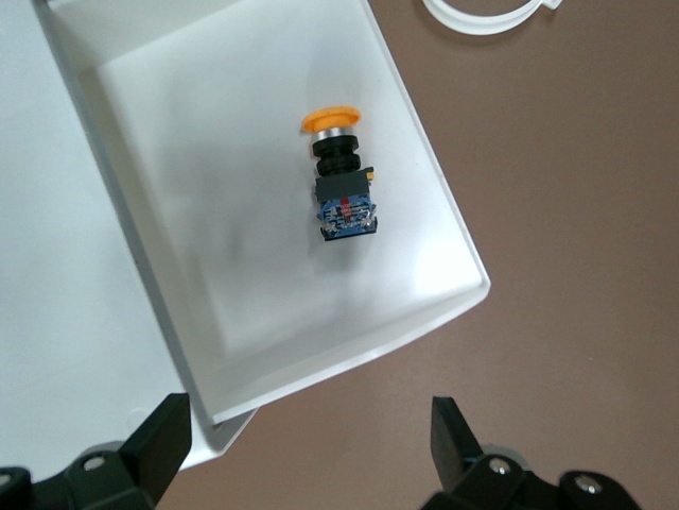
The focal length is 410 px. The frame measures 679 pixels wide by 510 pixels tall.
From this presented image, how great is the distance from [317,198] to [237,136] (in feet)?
0.27

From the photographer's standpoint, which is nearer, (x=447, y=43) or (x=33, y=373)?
(x=33, y=373)

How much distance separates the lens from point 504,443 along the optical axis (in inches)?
18.48

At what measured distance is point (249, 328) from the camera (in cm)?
28.1

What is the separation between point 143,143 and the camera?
11.40 inches

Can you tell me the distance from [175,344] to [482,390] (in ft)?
1.22

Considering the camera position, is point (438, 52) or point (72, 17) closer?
point (72, 17)

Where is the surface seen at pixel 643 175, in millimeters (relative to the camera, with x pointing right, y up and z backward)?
(343, 92, -462)

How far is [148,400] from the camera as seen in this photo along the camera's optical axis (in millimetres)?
214

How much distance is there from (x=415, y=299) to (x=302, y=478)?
332mm

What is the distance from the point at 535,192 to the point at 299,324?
33.9 cm

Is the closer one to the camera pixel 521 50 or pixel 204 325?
pixel 204 325

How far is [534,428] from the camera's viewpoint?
0.47 m

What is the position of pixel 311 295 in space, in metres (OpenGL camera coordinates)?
(-0.021, -0.027, -0.281)

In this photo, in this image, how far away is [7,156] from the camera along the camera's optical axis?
0.23 metres

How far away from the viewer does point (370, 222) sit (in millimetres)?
254

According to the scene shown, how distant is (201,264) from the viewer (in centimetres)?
28.5
